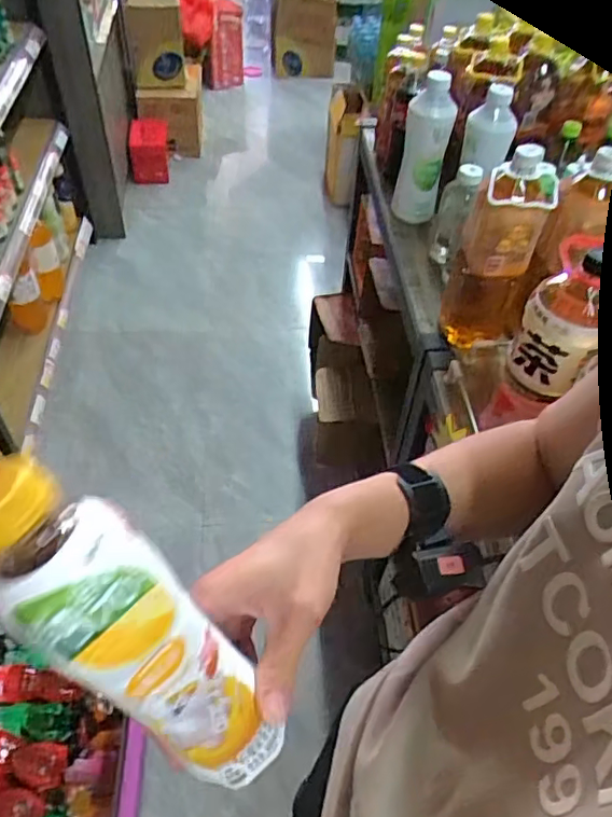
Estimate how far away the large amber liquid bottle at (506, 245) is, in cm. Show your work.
Edge pixels: (539, 145), (455, 348)
True size ≈ 32.9 cm
Size in the image = sqrt((539 - 455)^2 + (348 - 145)^2) = 220 px
Focal length ≈ 620 px
Depth = focal length * true size / size in the image = 620 * 32.9 / 220 = 92.7 cm
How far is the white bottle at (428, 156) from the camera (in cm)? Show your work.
Edge pixels: (441, 70), (409, 224)
True size ≈ 31.1 cm
Size in the image = sqrt((441 - 409)^2 + (224 - 70)^2) = 157 px
Depth = focal length * true size / size in the image = 620 * 31.1 / 157 = 122.8 cm
